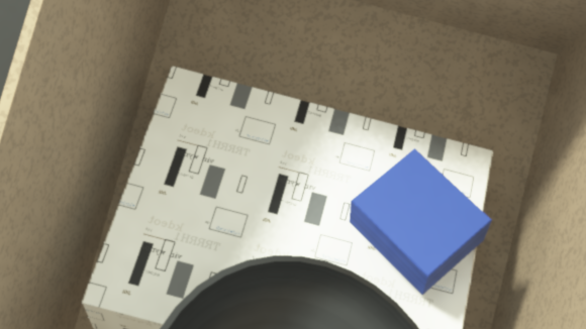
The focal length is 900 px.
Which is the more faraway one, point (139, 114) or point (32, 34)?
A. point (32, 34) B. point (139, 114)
B

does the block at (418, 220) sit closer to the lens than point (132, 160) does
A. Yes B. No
A

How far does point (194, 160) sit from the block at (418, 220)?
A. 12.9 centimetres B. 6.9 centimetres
A

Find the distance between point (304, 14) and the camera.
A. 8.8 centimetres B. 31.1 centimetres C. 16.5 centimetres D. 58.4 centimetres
D

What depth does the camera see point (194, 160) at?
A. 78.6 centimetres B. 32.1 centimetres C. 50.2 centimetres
C

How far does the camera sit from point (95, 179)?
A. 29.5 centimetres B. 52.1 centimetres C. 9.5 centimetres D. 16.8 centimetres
B

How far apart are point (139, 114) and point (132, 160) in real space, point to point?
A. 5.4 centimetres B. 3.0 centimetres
B

